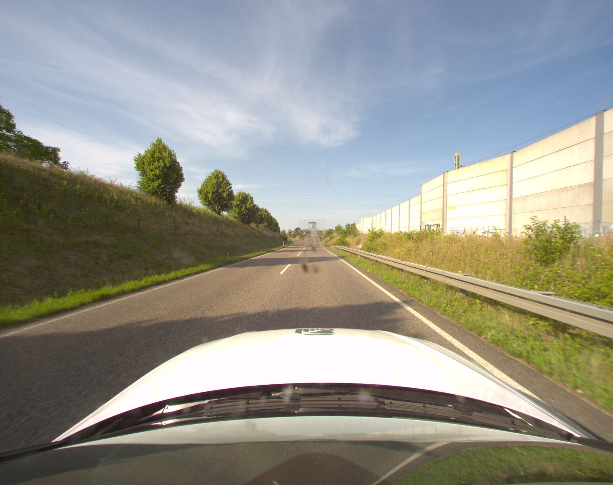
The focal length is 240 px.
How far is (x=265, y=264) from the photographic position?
14608 millimetres

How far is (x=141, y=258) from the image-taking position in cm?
1301

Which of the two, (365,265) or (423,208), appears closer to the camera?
(365,265)

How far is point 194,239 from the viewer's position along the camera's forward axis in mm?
20799

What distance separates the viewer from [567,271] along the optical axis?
18.1 ft

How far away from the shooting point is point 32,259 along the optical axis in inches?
336

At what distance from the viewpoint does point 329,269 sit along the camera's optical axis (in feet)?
39.6

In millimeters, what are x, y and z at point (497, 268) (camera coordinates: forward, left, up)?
(8055, -6581, -874)

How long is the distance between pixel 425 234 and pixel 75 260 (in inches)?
754

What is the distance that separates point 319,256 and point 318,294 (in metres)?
13.9

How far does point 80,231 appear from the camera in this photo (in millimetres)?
11607

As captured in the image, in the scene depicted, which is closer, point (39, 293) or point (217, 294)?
point (217, 294)

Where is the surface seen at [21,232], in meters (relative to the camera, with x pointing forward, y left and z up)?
(9.25, 10.84, 0.38)

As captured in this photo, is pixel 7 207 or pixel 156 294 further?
pixel 7 207

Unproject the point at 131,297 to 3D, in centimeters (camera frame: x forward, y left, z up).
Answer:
(659, 476, -149)

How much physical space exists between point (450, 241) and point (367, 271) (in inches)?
238

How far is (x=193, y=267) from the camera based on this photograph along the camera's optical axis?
1323cm

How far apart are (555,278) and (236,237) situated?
3238 centimetres

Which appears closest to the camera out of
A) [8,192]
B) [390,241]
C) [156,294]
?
[156,294]

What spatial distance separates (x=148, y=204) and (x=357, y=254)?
1802 centimetres

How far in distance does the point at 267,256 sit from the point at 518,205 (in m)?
19.1

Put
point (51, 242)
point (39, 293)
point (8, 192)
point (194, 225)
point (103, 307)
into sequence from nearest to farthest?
point (103, 307) < point (39, 293) < point (51, 242) < point (8, 192) < point (194, 225)

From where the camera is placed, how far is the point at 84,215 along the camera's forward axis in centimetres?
1251
